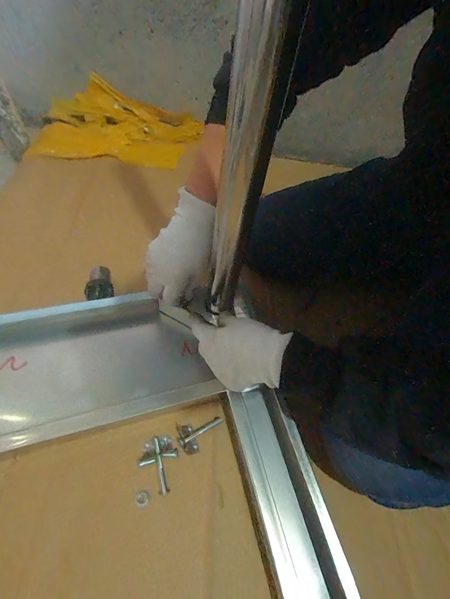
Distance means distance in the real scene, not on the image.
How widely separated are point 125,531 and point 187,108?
0.777 m

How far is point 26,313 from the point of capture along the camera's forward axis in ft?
1.186

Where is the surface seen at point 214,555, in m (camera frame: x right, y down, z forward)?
(-0.011, 0.261, 0.296)

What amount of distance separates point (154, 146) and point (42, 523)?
70.9 centimetres

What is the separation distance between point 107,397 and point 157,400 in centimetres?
6.5

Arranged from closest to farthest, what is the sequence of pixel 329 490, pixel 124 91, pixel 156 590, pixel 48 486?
pixel 156 590, pixel 48 486, pixel 329 490, pixel 124 91

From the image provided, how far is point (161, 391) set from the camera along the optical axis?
1.171 feet

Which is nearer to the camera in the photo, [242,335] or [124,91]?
[242,335]

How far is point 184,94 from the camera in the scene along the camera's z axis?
631mm

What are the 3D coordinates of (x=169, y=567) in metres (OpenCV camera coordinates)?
(-0.055, 0.266, 0.288)

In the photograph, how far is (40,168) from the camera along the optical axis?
1.777ft

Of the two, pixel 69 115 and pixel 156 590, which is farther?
pixel 69 115

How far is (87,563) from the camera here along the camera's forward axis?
28.3 centimetres

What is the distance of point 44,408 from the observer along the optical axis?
34.0 centimetres

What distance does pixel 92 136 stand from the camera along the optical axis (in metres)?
0.640

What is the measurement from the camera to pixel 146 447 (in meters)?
0.329

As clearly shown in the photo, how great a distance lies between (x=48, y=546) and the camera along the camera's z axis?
288mm

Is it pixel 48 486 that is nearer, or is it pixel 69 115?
pixel 48 486

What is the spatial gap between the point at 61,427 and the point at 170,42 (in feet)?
2.385

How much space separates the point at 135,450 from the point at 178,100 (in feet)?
2.331

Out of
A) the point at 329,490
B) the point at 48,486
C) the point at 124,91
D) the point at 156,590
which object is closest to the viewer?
the point at 156,590

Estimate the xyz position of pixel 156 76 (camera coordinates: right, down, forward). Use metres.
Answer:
(-0.153, -0.496, 0.609)

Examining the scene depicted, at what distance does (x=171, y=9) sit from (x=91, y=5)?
0.503ft
